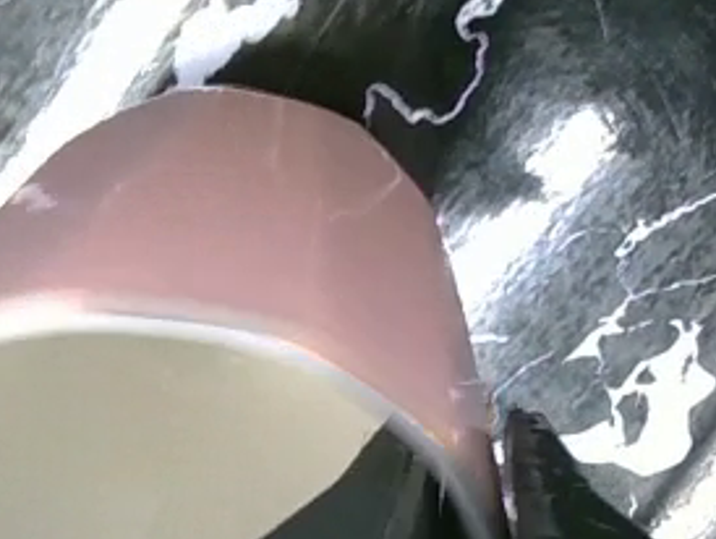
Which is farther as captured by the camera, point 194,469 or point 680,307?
point 680,307

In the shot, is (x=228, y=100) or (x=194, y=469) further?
(x=228, y=100)

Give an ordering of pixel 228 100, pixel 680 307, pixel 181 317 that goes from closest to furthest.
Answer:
pixel 181 317, pixel 228 100, pixel 680 307

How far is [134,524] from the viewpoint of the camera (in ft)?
0.560

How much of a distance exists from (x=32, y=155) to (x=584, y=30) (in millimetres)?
114

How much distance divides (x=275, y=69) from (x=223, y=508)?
0.284ft

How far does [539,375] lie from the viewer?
0.228 metres

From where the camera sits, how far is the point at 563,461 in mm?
119

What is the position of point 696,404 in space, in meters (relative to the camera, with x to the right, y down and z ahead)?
(0.079, 0.031, 0.228)

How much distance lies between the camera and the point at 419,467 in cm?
11.7

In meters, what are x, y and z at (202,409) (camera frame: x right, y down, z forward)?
(-0.026, 0.024, 0.176)

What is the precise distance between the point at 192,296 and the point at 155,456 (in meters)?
0.069

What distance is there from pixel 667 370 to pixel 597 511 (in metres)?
0.134

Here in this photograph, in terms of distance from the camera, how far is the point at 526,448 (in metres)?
0.121

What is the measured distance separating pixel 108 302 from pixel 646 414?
6.09 inches

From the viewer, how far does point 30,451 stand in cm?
16.3

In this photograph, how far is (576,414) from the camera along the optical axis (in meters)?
0.231

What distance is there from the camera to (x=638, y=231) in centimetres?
21.4

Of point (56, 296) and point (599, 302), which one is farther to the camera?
point (599, 302)

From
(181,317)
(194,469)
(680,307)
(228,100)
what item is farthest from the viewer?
(680,307)

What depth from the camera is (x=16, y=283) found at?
116mm

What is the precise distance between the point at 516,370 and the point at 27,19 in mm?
123

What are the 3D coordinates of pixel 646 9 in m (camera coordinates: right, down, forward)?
(0.057, -0.052, 0.198)
